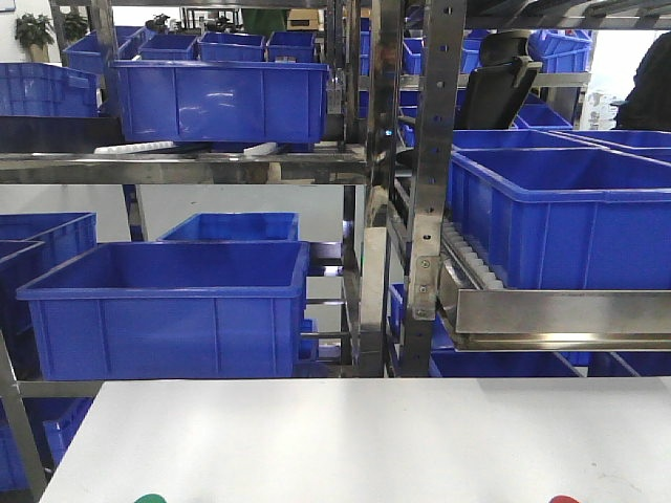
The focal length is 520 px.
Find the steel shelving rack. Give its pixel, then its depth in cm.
(471, 318), 77.0 cm
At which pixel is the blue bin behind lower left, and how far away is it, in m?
(228, 225), 1.615 m
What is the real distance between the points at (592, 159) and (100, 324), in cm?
106.8
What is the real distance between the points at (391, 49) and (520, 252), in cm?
34.6
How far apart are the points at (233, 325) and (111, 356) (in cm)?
22.7
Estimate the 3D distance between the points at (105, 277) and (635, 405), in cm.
106.6
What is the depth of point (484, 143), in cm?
162.8
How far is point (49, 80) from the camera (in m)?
1.18
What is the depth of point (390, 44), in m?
0.71
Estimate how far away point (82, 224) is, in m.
1.54
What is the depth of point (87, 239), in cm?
155.9
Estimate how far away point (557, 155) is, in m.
1.17
